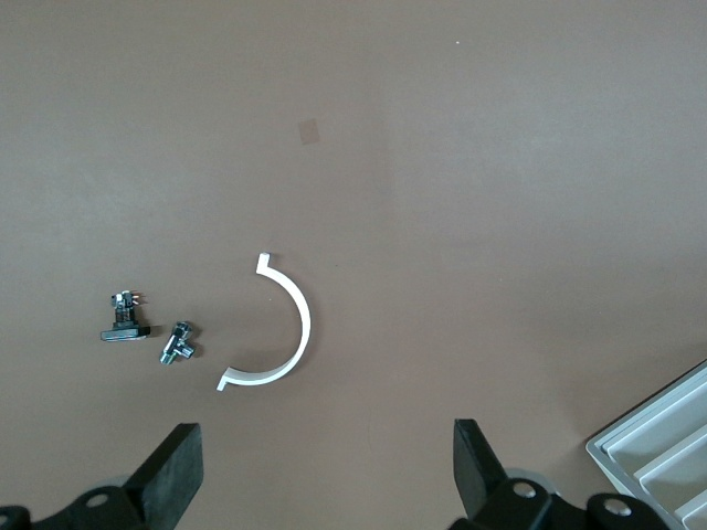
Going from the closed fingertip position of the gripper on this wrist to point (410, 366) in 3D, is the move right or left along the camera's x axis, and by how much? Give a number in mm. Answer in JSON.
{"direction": "right", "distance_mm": 83}

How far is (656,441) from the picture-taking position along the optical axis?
21.77 inches

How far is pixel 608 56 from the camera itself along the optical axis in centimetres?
52.8

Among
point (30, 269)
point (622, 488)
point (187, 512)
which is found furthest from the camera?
point (187, 512)

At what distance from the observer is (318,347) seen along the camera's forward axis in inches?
22.84

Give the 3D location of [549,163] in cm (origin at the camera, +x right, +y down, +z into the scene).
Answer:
(24.7, -13.6, 54.5)

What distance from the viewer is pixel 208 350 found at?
0.584 meters

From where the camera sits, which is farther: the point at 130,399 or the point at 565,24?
the point at 130,399

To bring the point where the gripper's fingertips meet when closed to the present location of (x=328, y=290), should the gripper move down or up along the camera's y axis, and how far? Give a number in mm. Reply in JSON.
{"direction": "up", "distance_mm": 34}

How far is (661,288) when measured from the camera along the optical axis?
0.560 meters

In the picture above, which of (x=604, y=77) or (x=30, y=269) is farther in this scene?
(x=30, y=269)

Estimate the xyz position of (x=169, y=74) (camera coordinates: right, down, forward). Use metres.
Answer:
(-0.239, -0.249, 0.542)

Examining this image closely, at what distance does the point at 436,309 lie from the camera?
1.872 feet

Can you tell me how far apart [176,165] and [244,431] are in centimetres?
37.3

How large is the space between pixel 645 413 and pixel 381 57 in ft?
1.890

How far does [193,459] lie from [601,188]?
57.2 centimetres

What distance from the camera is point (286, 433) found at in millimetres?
596

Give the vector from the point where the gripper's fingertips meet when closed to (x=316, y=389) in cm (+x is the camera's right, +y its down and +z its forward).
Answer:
(-4.5, 10.2, 42.3)

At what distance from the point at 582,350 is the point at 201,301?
518 mm

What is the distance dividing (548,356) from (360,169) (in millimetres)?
354

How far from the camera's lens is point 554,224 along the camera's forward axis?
55.4cm

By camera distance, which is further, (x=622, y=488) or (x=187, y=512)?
(x=187, y=512)

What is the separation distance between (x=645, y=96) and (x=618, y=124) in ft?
0.151

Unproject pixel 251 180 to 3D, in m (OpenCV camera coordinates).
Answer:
(-0.137, -0.116, 0.556)

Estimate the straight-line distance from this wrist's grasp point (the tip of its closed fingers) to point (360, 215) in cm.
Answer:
41.6

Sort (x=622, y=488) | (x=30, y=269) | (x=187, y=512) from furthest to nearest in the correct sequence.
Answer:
(x=187, y=512) → (x=30, y=269) → (x=622, y=488)

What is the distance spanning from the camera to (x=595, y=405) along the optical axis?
0.581 meters
